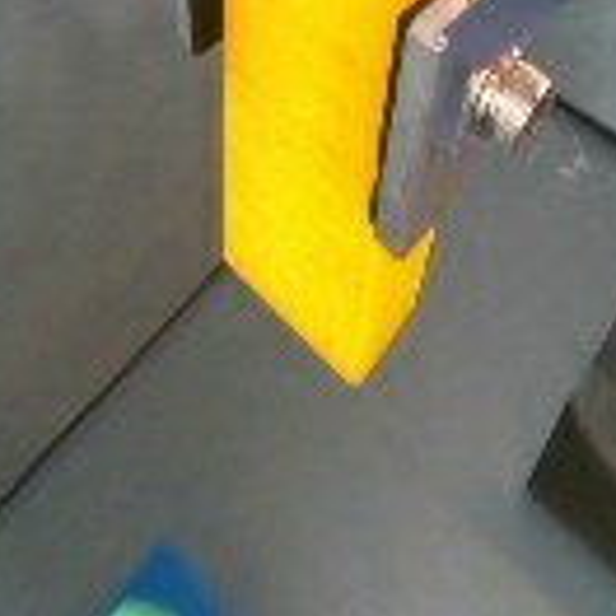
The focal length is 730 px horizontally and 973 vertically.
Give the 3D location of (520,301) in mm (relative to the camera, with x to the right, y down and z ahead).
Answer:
(138, -4, 487)

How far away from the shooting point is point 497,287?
0.491m

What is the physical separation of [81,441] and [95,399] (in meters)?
0.021

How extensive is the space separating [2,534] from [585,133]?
45.4 centimetres

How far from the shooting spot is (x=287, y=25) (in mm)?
140

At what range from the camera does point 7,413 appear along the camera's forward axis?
400mm

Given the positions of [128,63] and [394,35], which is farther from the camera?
[128,63]

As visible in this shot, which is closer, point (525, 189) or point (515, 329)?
point (515, 329)

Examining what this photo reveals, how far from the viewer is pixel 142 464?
0.422 meters

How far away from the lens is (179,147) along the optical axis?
455 mm

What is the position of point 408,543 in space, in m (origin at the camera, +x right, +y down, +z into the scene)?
(0.054, 0.096, 0.411)

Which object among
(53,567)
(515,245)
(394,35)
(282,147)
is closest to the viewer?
(394,35)

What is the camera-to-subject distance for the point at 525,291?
0.490 m

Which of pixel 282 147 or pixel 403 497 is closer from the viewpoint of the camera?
pixel 282 147

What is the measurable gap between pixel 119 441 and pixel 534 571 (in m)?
0.238

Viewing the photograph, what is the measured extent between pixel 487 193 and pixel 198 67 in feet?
0.708

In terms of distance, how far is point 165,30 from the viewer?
446 millimetres

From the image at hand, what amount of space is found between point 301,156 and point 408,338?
320mm

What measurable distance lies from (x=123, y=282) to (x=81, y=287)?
26 mm

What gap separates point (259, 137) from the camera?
164mm

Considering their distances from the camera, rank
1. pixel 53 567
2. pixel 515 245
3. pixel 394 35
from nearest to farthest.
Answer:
1. pixel 394 35
2. pixel 53 567
3. pixel 515 245

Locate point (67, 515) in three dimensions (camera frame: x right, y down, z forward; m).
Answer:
(-0.135, 0.087, 0.406)

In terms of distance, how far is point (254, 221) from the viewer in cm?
18.3
